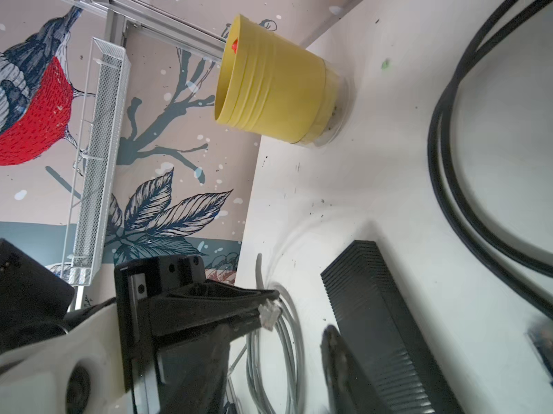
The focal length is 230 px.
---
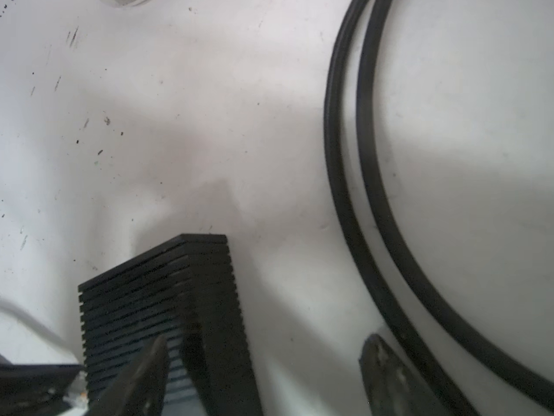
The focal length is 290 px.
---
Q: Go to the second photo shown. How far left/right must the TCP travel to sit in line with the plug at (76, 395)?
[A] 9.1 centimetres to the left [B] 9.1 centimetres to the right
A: A
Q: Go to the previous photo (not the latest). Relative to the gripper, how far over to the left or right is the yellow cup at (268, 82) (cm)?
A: 0.6 centimetres to the left
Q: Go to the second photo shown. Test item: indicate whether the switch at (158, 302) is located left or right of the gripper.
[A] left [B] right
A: A
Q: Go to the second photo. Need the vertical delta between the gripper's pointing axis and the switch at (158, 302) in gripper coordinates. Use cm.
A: 0.1 centimetres up
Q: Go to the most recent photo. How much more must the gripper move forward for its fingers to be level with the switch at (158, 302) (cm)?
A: 1.8 centimetres
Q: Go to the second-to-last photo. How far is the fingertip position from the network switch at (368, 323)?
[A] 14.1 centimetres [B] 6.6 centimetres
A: A
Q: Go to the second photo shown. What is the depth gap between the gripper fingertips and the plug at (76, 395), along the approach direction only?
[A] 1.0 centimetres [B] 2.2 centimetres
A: B
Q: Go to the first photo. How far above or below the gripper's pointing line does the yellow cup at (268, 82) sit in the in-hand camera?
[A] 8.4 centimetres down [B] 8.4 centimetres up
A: B
